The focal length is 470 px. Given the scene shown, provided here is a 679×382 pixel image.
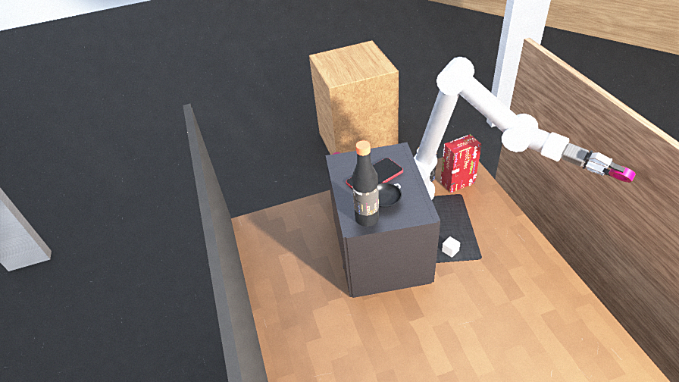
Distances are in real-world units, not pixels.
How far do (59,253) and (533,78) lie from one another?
2.461m

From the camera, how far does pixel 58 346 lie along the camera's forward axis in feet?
6.999

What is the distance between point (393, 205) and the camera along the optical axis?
1.172 m

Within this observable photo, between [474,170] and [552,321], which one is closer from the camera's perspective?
[552,321]

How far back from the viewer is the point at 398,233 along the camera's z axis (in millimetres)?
1152

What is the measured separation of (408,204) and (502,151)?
76.8cm

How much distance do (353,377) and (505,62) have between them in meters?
2.155

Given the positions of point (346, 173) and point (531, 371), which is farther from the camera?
point (346, 173)

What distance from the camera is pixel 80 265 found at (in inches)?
96.99

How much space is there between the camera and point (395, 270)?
1.256 metres

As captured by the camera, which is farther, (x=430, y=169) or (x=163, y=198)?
(x=163, y=198)

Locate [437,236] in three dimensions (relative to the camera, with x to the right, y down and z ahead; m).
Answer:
(0.247, 0.116, 1.190)

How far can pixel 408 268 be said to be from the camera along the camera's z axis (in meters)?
1.258

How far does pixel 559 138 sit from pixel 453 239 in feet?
1.332

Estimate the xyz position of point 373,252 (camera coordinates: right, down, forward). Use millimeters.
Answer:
(87, 155, 1188)

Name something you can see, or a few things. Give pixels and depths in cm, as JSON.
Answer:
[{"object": "box", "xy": [460, 163], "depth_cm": 149.3}, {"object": "cube", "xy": [450, 246], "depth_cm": 136.8}, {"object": "bowl", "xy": [389, 195], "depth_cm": 121.9}]

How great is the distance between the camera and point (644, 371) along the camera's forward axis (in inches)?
43.58

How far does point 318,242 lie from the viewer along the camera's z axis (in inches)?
57.64
